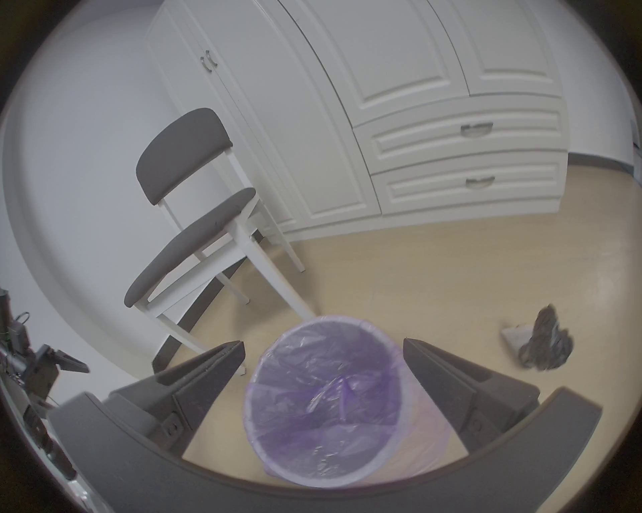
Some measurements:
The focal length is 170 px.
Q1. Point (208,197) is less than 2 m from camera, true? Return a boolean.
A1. true

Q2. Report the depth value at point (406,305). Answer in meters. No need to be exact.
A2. 0.46 m

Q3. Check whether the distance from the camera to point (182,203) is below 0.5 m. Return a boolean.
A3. false

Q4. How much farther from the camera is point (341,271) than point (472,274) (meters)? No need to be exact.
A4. 0.28 m

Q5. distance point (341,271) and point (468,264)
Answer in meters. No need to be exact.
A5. 0.46 m

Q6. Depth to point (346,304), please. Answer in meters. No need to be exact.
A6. 0.56 m

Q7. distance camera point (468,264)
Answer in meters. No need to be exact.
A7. 0.44 m

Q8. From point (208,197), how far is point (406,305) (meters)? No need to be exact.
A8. 1.26 m

